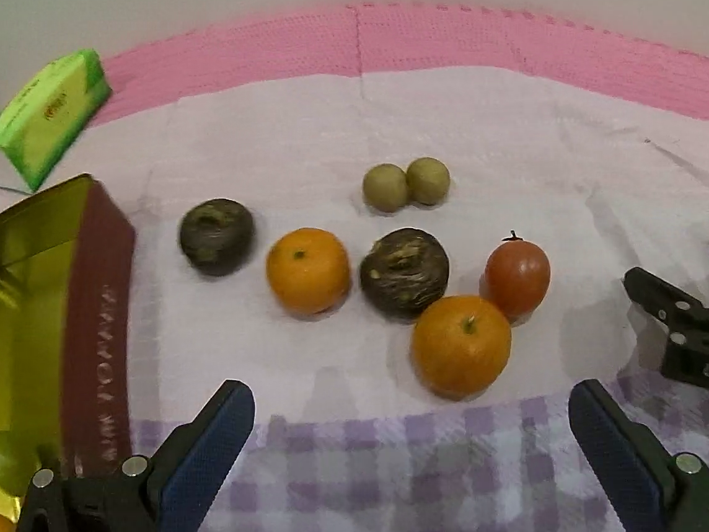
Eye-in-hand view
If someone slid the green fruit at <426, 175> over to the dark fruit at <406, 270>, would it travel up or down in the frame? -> down
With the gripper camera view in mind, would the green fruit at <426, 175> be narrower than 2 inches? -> Yep.
